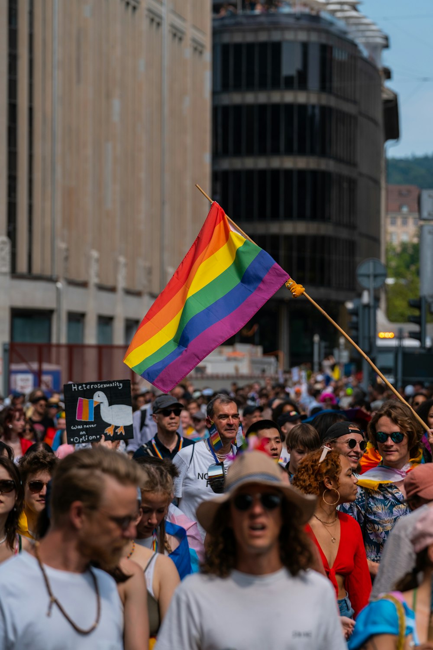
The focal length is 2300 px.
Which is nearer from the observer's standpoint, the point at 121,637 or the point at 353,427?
the point at 121,637

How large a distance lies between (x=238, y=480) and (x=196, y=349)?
10830 mm

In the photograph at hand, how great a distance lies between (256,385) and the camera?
6662cm

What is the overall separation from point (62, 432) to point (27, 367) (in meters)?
46.0

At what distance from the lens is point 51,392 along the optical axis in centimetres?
5625

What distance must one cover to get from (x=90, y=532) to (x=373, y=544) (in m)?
6.03

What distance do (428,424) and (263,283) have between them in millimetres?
1969

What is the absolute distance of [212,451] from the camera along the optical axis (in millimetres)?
15937

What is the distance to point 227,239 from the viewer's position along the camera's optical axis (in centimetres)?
1852

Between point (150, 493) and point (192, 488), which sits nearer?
point (150, 493)

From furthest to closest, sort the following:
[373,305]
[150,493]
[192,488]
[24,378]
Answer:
[24,378] > [373,305] > [192,488] > [150,493]

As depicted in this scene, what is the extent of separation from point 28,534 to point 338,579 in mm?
1690

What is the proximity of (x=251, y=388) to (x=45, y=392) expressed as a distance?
7380 millimetres

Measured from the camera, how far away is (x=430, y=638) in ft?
24.3

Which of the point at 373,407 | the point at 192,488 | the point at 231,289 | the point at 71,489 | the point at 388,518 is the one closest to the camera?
the point at 71,489

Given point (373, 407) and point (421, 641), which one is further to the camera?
point (373, 407)

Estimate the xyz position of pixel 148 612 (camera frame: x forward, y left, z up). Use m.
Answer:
(8.67, 0.26, -1.08)

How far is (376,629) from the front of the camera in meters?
7.12

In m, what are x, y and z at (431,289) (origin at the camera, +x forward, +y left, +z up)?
(36.44, -3.41, 0.57)

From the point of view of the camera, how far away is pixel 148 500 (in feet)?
32.9

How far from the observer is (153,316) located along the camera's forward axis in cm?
1794

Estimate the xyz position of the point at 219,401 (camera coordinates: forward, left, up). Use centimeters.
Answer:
(1652, -2, -55)

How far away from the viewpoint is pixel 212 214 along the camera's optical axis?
18516 millimetres
